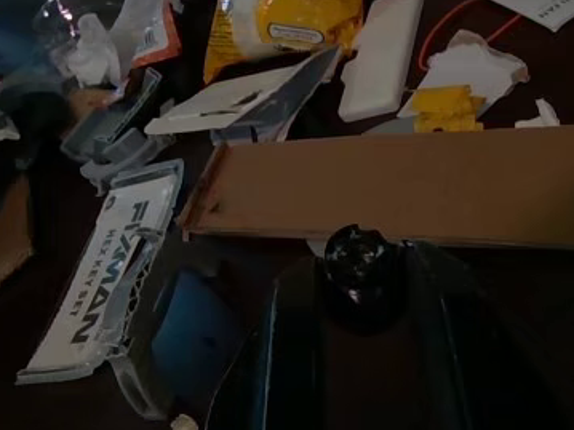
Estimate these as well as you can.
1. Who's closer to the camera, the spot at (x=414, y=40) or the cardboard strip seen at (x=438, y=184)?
Pretty sure it's the cardboard strip seen at (x=438, y=184).
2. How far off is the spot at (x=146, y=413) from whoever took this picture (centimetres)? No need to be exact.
I'd estimate 22 centimetres.
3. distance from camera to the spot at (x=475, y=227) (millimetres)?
Depth: 191 millimetres.
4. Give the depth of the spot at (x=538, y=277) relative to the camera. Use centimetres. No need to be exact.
Maybe 18 centimetres.
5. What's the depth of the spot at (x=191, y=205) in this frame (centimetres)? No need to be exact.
26 centimetres.
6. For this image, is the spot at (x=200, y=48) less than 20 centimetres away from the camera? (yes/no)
No
